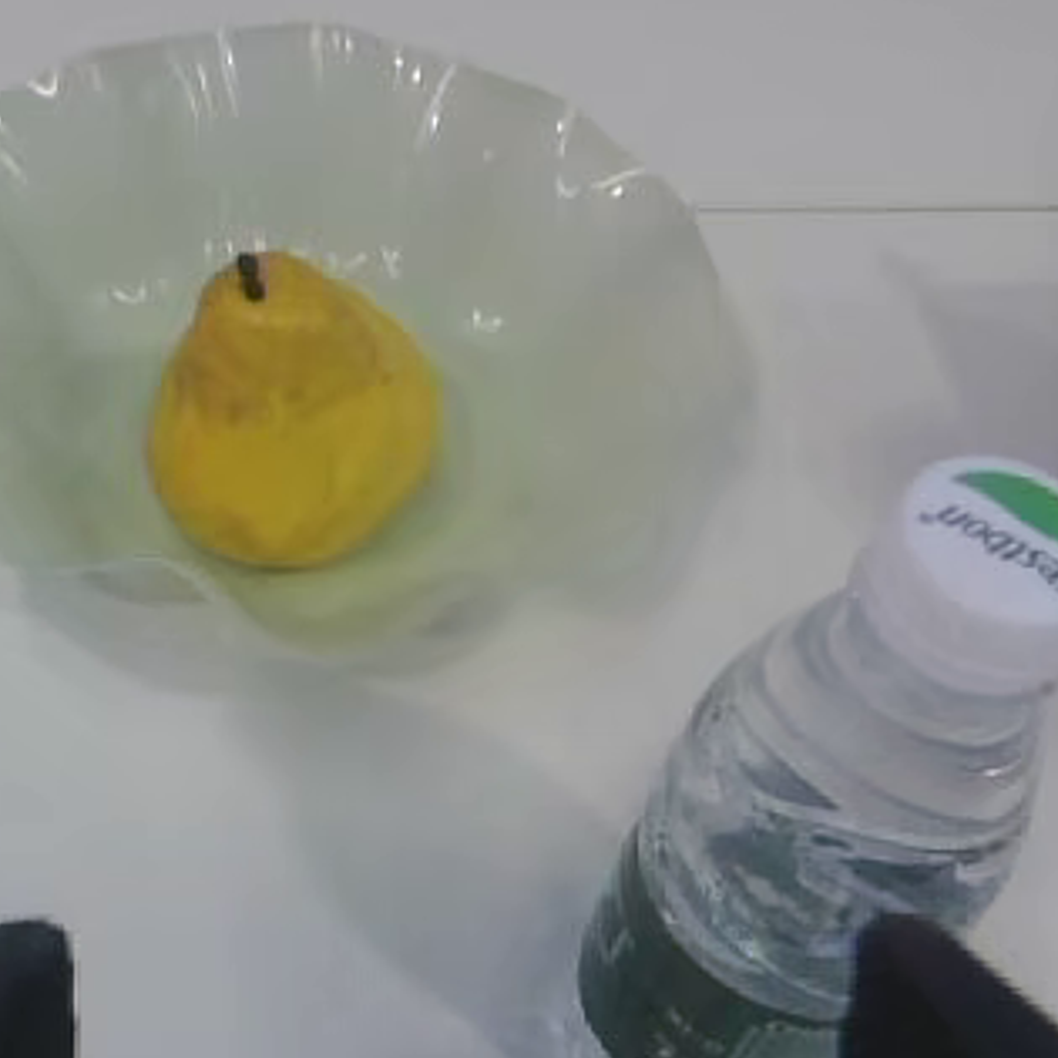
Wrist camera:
Of the two, the pale green plate and the yellow pear, which is closest to the camera?
Answer: yellow pear
Measured side to side, is the yellow pear larger than 3 centimeters? Return a boolean.
Answer: True
